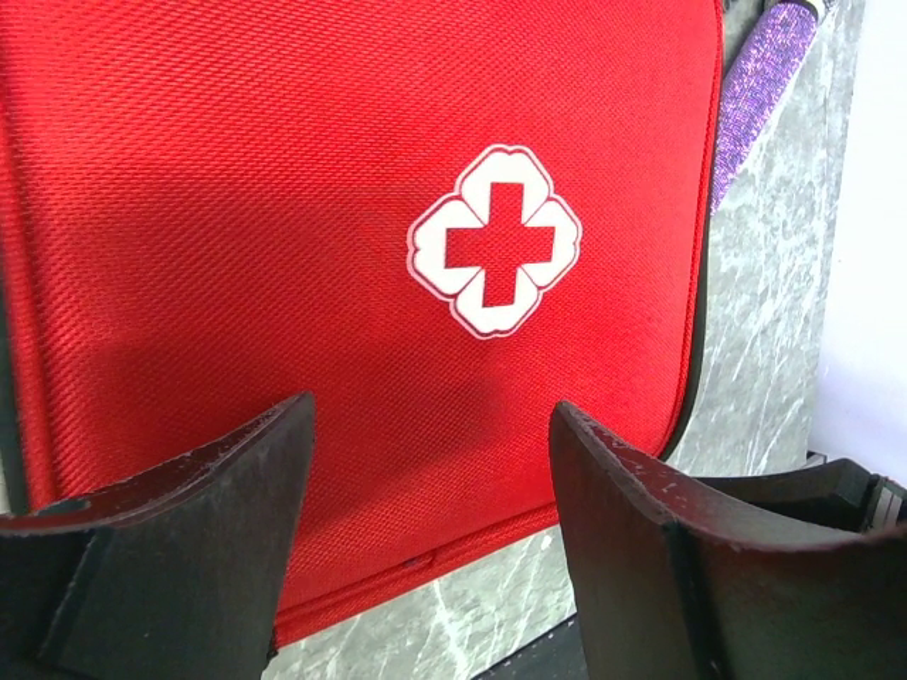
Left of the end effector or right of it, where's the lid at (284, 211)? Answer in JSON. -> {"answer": "left"}
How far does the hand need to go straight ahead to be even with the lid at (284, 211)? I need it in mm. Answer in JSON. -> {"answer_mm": 26}
